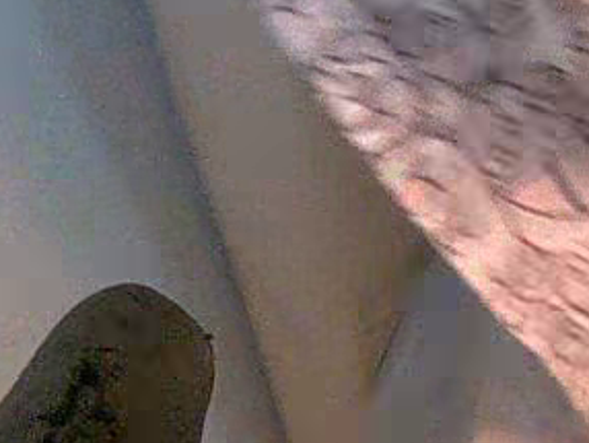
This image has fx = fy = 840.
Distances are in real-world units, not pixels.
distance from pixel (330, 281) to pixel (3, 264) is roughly 173 millimetres
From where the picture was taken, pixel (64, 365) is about 79 millimetres away.
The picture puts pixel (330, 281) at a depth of 390 millimetres.
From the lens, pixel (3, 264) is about 448 millimetres away.
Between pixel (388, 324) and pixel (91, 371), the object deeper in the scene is pixel (388, 324).
